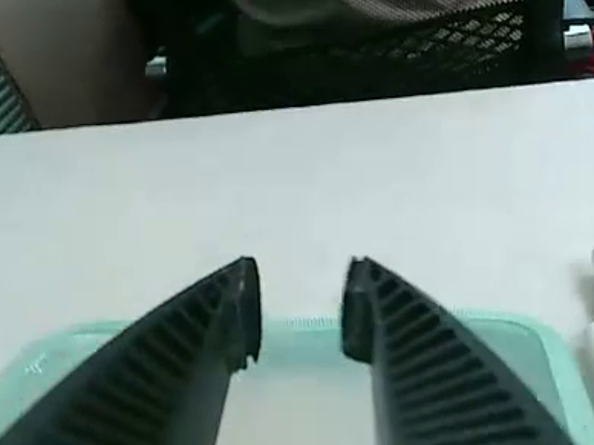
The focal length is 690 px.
Query: From where the camera stands, is the surface at 264,126 or the surface at 234,207 closer?
Result: the surface at 234,207
Query: If I'm looking through this camera, how far away is the surface at 26,253? Measure in mm.
Result: 386 mm
Query: What's the distance between the surface at 26,253 and the surface at 264,126? Measure in mm.
Result: 170 mm
Query: Depth to the surface at 374,216, please. Measure in mm.
Result: 366 mm
Query: Camera-to-surface at 567,237 range? Measure in mm.
Result: 332 mm
Query: Distance from the surface at 234,207 to the surface at 460,198? Measure in mm.
Result: 125 mm
Query: What's the depth to the surface at 460,198? Measure in mm.
Result: 368 mm
